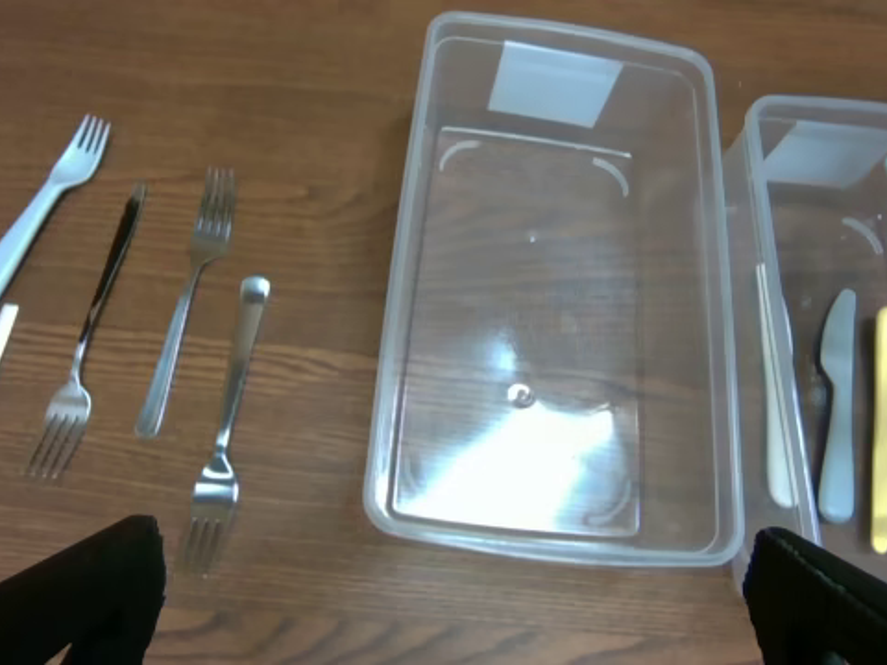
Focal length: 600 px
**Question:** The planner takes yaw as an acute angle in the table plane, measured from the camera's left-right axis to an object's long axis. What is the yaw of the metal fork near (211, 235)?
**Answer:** Around 84°.

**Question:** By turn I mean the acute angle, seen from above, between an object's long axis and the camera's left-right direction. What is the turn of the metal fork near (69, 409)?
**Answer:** Around 78°.

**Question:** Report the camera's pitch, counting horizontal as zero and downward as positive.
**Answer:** Around 69°.

